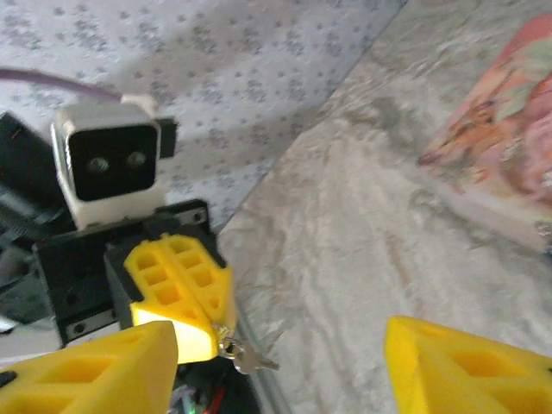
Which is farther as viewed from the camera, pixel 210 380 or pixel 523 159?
pixel 210 380

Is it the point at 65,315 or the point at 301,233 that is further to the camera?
the point at 301,233

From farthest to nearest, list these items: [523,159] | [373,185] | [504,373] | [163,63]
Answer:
1. [163,63]
2. [373,185]
3. [523,159]
4. [504,373]

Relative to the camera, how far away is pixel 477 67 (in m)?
0.43

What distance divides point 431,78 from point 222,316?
0.47m

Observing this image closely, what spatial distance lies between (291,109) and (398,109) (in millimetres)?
257

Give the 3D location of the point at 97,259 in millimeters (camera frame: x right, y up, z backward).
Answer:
(-96, -28, -178)

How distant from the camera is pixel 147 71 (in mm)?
561

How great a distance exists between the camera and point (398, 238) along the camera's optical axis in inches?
15.11

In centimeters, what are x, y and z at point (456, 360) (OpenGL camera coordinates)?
(3.7, -3.2, -6.9)

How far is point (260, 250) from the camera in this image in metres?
0.55

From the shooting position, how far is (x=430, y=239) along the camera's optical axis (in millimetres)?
357

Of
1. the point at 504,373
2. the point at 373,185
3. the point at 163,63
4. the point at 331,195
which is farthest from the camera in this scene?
the point at 163,63

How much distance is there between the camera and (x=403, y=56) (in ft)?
1.79

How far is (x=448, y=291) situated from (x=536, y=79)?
19.5 centimetres

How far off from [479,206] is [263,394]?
1.045 feet

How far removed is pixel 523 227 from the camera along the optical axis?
243mm

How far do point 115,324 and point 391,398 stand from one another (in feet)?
0.82

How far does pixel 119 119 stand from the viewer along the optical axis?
0.504 feet

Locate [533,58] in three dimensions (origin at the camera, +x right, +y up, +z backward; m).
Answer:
(0.216, 0.126, -0.281)

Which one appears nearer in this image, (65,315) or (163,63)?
(65,315)

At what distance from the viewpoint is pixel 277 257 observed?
1.678 ft

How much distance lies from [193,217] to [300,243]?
0.930 ft
